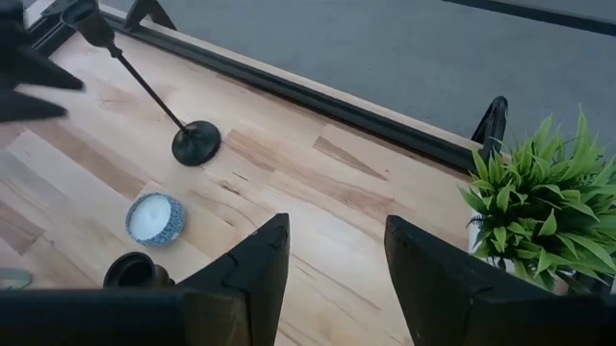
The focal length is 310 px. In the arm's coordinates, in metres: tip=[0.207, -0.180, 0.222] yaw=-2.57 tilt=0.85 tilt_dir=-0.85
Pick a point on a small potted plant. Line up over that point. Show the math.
Small potted plant: at (544, 207)
Going straight down, the gripper lands at: (358, 297)
Error right in the picture ≈ 0.128 m
Error up in the picture ≈ 0.040 m
Picture right, in the arm's axes = (cos(yaw), sin(yaw)) = (cos(-2.57), sin(-2.57)) = (-0.841, -0.541)
Picture up, in the arm's axes = (-sin(yaw), cos(yaw)) = (0.541, -0.841)
Move = error right × picture right + error up × picture up = 0.128 × (-0.841, -0.541) + 0.040 × (0.541, -0.841) = (-0.086, -0.103) m
Goal = tip + move = (0.207, -0.180) + (-0.086, -0.103) = (0.121, -0.283) m
Length of the move = √((-0.086)² + (-0.103)²) = 0.134 m
Lined up before moving (within 0.02 m)? 0.134 ≥ 0.02, so no
